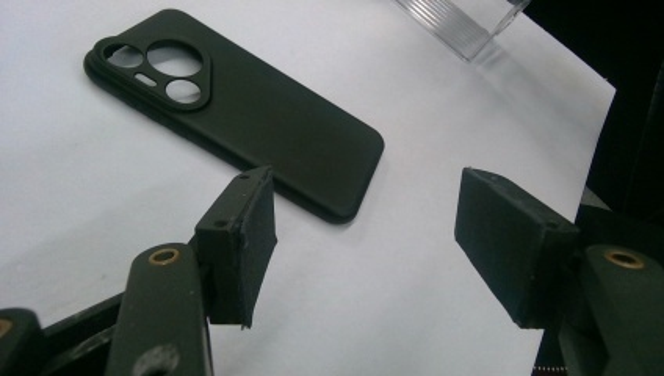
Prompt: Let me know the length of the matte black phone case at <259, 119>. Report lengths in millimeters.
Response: 161 mm

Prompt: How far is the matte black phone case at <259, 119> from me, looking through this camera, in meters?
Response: 0.194 m

